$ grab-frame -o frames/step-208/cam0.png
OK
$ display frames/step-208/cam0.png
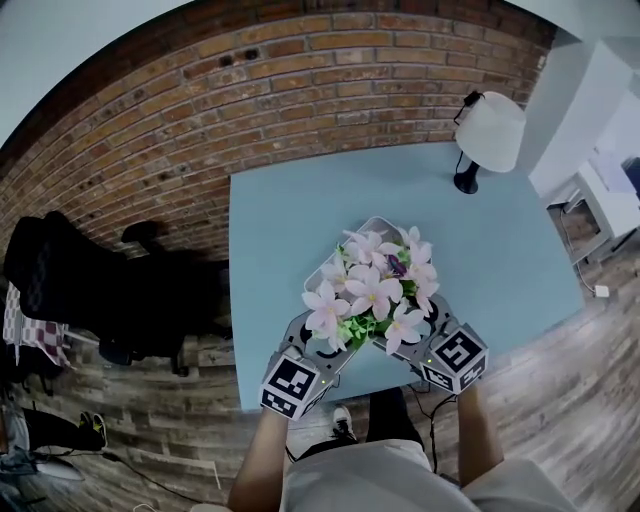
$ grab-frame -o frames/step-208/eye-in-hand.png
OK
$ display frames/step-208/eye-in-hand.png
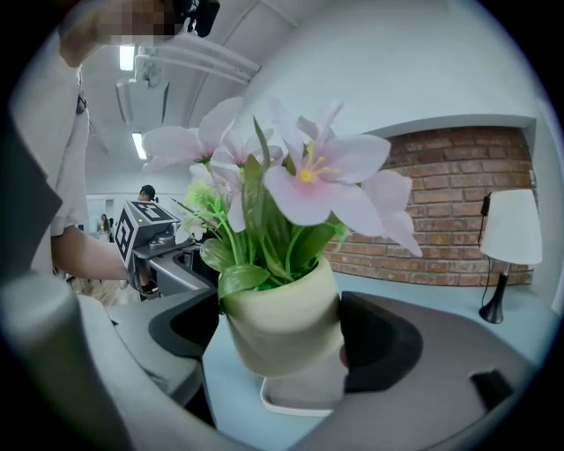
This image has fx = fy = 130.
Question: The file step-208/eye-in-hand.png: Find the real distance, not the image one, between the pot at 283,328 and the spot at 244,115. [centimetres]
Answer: My estimate is 166.4 cm.

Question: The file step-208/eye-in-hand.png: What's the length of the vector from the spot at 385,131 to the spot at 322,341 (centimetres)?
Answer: roughly 68.9 cm

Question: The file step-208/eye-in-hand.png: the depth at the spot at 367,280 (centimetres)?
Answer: The spot at 367,280 sits about 54.7 cm away.

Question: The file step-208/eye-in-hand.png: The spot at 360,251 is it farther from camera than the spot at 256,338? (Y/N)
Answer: Y.

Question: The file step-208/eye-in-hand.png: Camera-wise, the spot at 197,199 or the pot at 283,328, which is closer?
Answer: Should be the pot at 283,328.

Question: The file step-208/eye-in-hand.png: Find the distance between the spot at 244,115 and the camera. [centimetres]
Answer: Somewhere near 115.2 cm.

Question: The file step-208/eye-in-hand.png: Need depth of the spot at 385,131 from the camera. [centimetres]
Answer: Roughly 39.2 cm.

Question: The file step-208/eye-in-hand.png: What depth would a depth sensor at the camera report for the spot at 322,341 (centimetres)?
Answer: The camera is 6.2 cm from the spot at 322,341.

